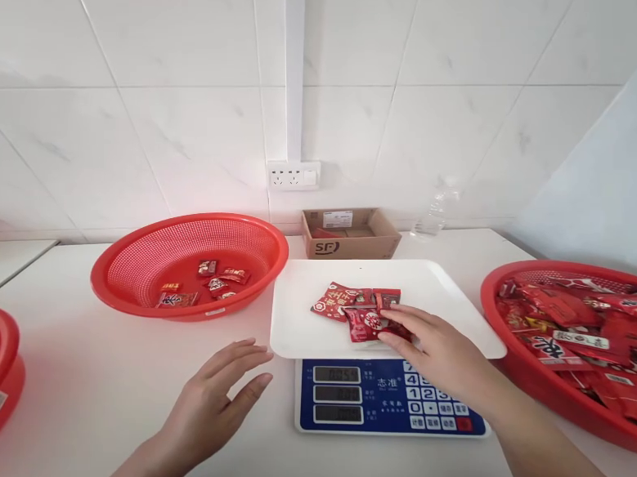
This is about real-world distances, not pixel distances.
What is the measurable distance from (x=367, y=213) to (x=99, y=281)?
0.60 meters

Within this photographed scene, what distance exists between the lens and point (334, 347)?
1.142ft

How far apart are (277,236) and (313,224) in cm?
18.4

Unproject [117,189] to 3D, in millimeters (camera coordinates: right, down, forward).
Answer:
(-475, -152, 553)

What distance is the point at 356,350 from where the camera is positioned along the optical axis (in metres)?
0.34

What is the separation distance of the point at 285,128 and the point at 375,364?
539 mm

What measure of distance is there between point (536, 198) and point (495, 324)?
1.785 ft

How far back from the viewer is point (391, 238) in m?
0.59

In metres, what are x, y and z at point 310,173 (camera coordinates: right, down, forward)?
(-0.020, -0.192, 0.568)

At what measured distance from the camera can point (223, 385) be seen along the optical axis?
0.25 m

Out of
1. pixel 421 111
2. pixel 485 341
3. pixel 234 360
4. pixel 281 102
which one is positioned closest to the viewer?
pixel 234 360

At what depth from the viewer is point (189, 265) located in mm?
560

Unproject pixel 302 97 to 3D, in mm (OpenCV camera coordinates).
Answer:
(-30, -339, 455)

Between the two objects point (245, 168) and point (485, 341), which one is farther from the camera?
point (245, 168)

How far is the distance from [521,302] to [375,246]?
26.4 centimetres

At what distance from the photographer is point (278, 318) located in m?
0.37

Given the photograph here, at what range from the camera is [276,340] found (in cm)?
34.3

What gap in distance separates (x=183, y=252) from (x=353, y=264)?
1.226 feet

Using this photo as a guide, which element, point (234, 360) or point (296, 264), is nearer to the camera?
point (234, 360)

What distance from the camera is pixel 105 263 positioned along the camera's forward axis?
1.393 ft

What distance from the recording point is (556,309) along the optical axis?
0.41 metres

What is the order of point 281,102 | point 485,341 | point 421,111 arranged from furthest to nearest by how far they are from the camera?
point 421,111 → point 281,102 → point 485,341

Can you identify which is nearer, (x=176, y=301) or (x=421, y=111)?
(x=176, y=301)
